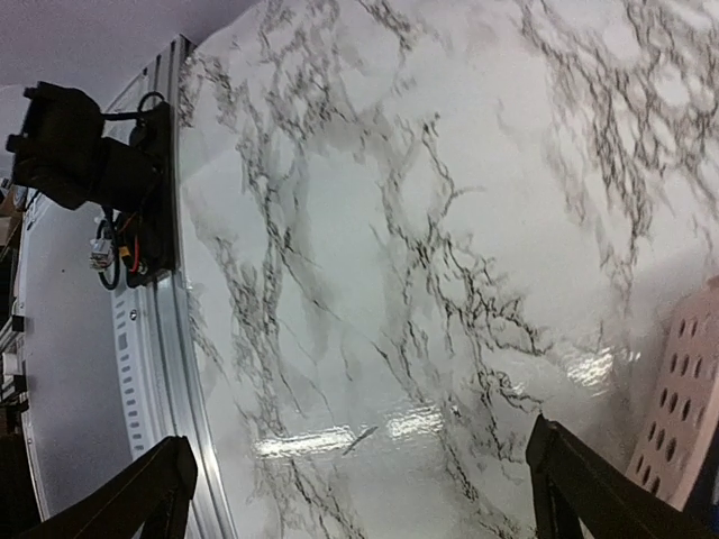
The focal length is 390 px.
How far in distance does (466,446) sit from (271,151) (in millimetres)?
233

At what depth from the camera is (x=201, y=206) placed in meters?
0.300

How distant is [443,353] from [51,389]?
0.531 m

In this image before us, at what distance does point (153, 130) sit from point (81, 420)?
13.41 inches

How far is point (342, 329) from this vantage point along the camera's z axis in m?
0.220

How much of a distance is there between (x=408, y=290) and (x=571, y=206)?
0.319 feet

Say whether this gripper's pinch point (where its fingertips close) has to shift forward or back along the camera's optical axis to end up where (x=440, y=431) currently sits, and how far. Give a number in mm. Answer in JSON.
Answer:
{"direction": "forward", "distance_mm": 89}

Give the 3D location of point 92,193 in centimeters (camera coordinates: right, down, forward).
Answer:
(-22.2, -6.3, 27.9)

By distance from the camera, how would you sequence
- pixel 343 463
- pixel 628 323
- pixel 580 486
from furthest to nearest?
pixel 343 463, pixel 628 323, pixel 580 486

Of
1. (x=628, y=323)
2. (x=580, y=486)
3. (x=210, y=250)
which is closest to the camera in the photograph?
(x=580, y=486)

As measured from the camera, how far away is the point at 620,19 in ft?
0.549

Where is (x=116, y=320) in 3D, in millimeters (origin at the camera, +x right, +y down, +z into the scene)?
(-234, 54, 337)

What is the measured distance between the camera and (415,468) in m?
0.184

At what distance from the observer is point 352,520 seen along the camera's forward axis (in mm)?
193

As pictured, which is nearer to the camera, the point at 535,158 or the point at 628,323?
the point at 628,323

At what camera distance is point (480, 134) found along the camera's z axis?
20.2 cm

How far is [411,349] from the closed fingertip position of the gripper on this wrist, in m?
0.109

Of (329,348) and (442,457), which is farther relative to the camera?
(329,348)

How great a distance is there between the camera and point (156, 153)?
13.39 inches

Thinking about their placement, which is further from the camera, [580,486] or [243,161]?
[243,161]

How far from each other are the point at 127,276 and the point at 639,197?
39.5 centimetres

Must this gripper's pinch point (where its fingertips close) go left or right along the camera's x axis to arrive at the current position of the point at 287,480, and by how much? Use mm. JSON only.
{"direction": "left", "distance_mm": 41}

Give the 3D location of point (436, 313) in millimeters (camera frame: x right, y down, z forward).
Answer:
(44, 24, 196)

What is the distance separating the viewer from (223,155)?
300 millimetres

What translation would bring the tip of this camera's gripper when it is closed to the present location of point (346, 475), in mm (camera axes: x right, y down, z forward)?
(-3, 68, 107)

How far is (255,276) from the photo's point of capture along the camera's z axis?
25.7 centimetres

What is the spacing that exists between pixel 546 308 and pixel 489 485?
0.093 metres
